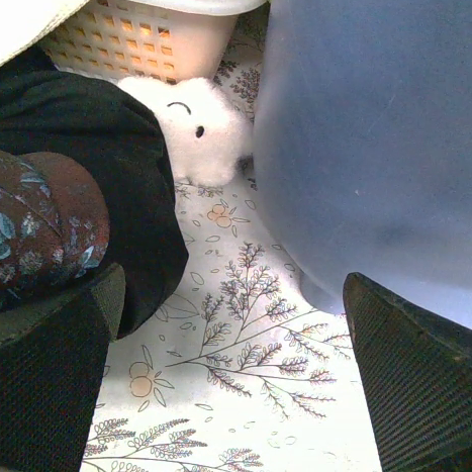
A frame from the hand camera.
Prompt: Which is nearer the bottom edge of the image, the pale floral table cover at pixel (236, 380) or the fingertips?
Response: the pale floral table cover at pixel (236, 380)

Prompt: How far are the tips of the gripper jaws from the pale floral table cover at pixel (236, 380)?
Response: 11.2 cm

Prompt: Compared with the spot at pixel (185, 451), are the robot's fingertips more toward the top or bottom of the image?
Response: top

